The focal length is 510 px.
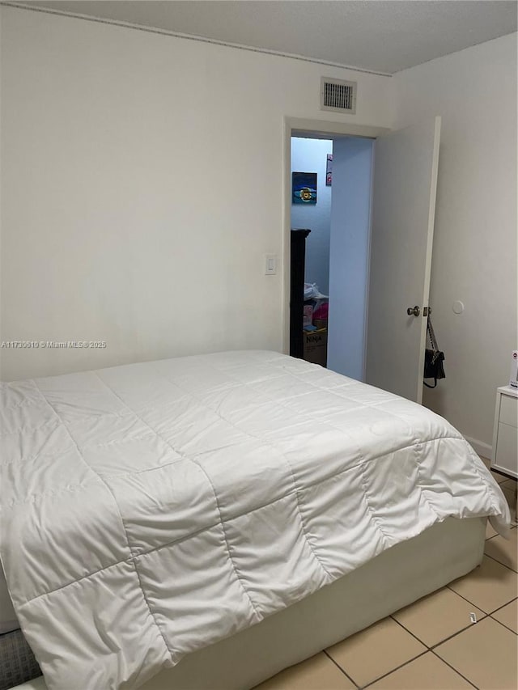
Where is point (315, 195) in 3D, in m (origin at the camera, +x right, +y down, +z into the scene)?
(0.56, -1.48, 5.09)

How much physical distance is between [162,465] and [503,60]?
9.15 ft

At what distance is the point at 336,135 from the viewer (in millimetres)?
3422

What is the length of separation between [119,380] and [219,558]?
4.06ft

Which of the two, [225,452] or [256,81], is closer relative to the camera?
[225,452]

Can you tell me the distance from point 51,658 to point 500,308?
2.75 m

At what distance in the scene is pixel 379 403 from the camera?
213 centimetres

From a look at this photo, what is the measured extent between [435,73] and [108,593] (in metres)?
3.32

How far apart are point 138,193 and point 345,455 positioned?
6.08 feet

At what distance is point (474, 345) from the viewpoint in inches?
124

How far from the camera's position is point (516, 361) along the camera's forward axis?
2525 mm

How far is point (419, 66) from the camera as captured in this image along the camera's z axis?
10.7 feet

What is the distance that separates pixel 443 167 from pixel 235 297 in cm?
155

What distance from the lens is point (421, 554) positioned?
1935 millimetres

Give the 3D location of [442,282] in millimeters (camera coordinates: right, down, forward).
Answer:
(1190, -405, 3340)

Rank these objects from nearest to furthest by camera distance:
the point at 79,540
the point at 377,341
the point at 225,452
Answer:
the point at 79,540 → the point at 225,452 → the point at 377,341

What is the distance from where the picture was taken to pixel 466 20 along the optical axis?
8.45ft

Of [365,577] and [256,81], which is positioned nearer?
[365,577]

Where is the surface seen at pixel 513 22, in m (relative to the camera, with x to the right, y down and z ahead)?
(1.28, -1.63, 2.59)

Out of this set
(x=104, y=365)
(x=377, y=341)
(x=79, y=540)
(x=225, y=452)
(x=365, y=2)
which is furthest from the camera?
(x=377, y=341)

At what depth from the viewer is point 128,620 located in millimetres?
1316

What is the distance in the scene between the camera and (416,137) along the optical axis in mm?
3131

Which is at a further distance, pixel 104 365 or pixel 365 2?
pixel 104 365
